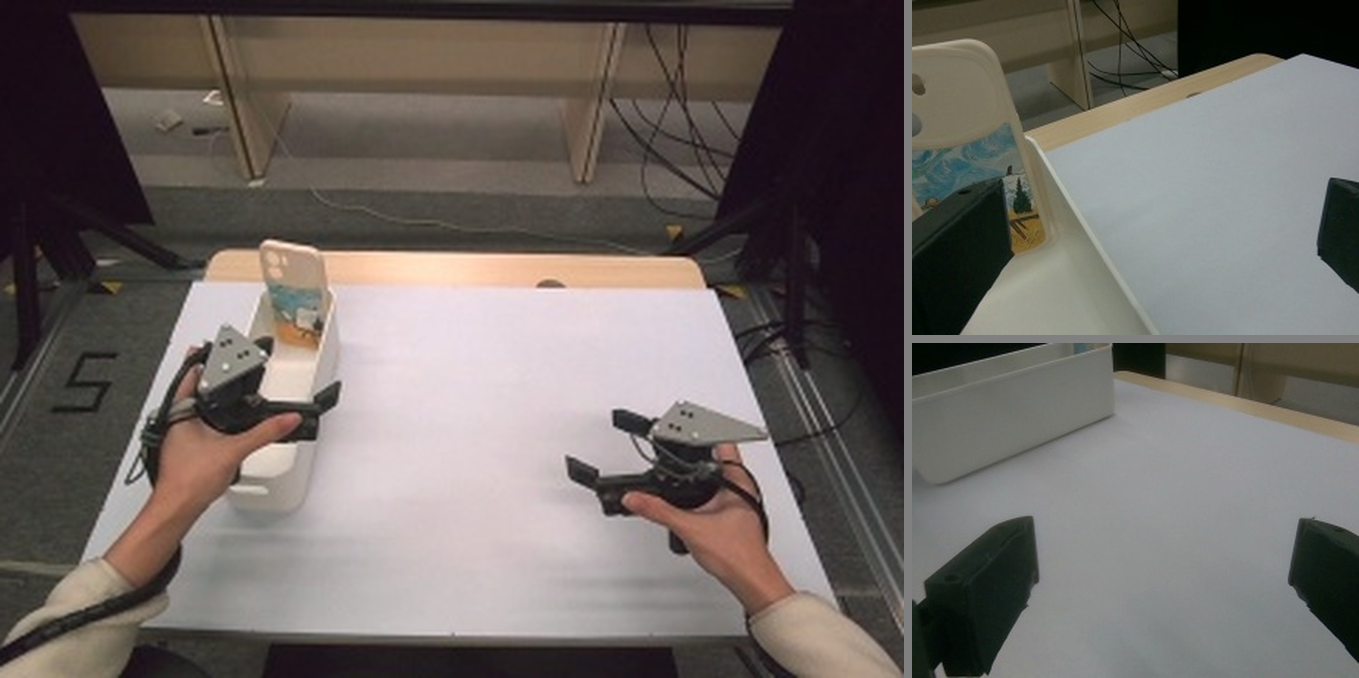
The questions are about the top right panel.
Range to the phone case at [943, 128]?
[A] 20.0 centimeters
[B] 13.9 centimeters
[A]
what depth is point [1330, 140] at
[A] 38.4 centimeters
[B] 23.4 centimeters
[A]
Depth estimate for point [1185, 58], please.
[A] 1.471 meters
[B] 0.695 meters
[A]
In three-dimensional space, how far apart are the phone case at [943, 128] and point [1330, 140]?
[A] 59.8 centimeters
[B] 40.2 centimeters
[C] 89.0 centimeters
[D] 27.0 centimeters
[B]
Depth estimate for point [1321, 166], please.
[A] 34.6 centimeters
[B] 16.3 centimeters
[A]
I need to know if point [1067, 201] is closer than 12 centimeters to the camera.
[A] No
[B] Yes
[A]
